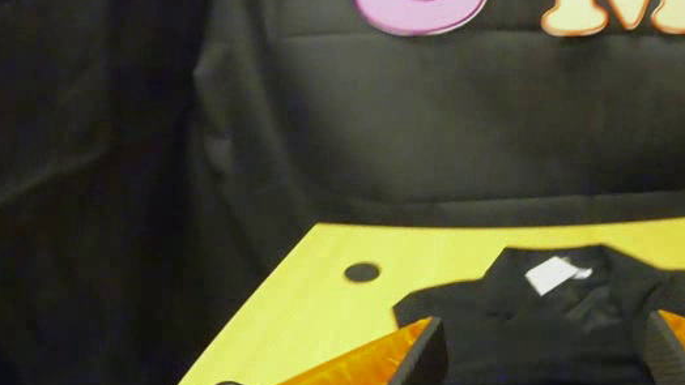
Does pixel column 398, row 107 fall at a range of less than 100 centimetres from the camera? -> yes
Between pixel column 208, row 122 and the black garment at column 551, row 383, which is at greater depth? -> pixel column 208, row 122
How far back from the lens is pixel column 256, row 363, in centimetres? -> 42.7 centimetres
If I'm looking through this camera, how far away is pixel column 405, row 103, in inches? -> 29.4 inches
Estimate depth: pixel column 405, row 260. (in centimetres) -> 56.7 centimetres
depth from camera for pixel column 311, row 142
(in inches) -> 34.9 inches
